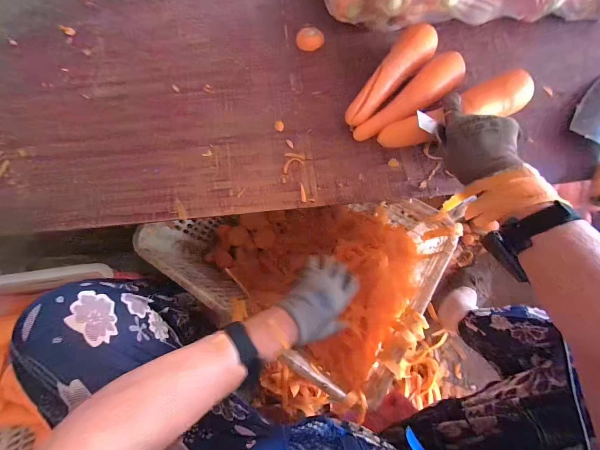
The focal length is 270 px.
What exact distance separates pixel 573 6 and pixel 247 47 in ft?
1.819

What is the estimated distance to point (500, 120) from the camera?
34.1cm

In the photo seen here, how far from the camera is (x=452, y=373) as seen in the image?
0.658 metres

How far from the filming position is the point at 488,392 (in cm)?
36.1

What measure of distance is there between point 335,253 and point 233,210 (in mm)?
260

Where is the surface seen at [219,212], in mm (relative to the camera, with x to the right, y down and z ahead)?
(-126, -19, 420)

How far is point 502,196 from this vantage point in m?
0.312

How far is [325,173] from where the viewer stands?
43.4 cm

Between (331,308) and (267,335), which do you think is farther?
(331,308)

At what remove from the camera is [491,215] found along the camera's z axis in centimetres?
32.9

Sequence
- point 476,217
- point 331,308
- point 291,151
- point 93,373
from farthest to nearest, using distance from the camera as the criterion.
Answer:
point 291,151, point 331,308, point 476,217, point 93,373

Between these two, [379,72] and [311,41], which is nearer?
[379,72]

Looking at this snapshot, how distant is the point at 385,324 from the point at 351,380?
115mm

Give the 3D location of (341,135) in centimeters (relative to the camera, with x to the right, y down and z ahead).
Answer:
(7.0, -15.0, 44.8)

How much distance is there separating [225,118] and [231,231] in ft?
1.181

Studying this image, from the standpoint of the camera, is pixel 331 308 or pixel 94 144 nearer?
pixel 331 308

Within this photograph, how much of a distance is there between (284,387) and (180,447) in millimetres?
372

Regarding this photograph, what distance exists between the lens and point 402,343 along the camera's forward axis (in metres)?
0.425

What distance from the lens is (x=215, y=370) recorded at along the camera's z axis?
28.8cm

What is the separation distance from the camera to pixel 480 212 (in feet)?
1.122

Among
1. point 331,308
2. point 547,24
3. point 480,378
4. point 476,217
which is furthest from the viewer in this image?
point 480,378

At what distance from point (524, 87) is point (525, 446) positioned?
1.527ft

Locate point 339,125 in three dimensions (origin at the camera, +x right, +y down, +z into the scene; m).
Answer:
(0.066, -0.168, 0.452)
